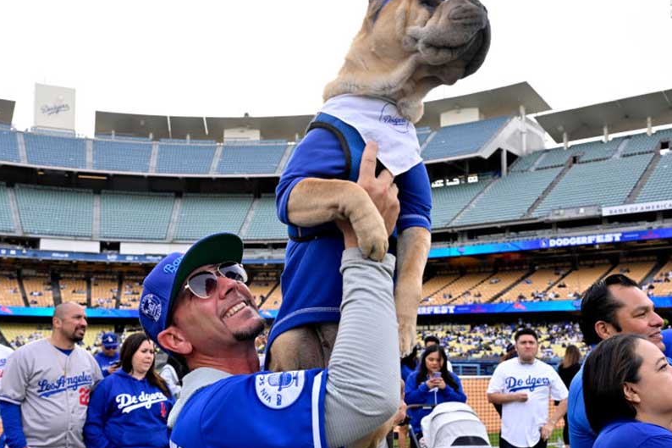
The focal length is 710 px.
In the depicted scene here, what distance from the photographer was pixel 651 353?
2.54 meters

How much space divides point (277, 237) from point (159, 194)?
8.73 metres

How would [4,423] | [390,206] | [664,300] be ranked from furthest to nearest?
[664,300] > [4,423] > [390,206]

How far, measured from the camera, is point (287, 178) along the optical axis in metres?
2.07

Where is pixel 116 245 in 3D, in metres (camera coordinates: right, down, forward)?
(-12.11, 1.17, 39.02)

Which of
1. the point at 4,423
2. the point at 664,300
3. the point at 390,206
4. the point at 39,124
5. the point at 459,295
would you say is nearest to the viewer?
the point at 390,206

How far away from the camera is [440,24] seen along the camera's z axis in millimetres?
2043

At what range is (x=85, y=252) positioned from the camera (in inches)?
1467

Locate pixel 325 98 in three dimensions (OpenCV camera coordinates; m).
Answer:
(-0.03, -0.40, 2.28)

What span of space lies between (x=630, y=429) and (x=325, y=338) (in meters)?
1.16

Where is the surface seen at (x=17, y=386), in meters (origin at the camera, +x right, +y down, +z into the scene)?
(-2.25, 1.15, 4.99)

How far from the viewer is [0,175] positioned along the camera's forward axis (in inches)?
1579

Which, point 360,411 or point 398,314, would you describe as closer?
point 360,411

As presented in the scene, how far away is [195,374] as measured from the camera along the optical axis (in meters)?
1.93

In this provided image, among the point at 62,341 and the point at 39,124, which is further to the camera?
the point at 39,124

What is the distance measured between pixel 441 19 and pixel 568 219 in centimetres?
3142

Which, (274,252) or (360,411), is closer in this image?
(360,411)

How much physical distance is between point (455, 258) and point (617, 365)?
33806 mm

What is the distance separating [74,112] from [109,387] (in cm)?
4172

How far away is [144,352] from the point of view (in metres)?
5.41

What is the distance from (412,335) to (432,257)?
33433mm

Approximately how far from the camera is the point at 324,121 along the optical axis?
2115 millimetres

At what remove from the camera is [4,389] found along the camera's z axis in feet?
16.4
